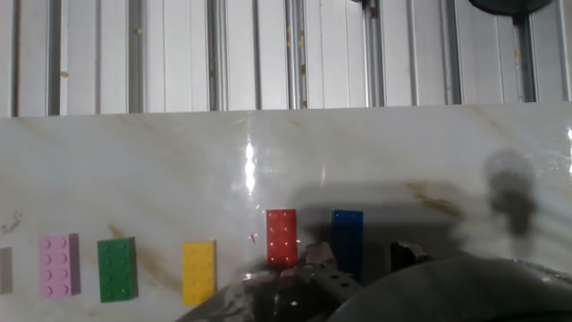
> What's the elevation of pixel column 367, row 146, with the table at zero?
0.0 cm
